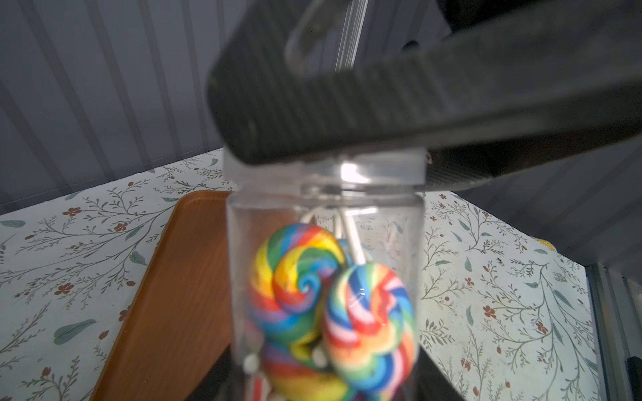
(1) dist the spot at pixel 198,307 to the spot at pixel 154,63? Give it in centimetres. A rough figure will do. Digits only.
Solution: 35
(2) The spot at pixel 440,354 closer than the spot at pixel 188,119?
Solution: yes
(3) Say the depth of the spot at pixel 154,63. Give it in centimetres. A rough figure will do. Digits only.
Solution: 35
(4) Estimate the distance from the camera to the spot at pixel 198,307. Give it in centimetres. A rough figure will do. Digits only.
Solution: 27
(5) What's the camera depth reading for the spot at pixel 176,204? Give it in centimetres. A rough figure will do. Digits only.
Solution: 36
